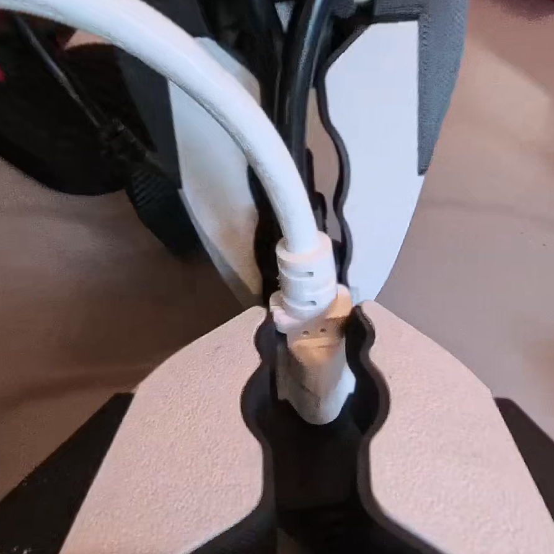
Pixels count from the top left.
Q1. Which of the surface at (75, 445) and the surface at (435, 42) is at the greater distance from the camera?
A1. surface at (435, 42)

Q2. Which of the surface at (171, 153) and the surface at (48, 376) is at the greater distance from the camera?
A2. surface at (48, 376)

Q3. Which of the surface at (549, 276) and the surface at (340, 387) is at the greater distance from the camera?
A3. surface at (549, 276)

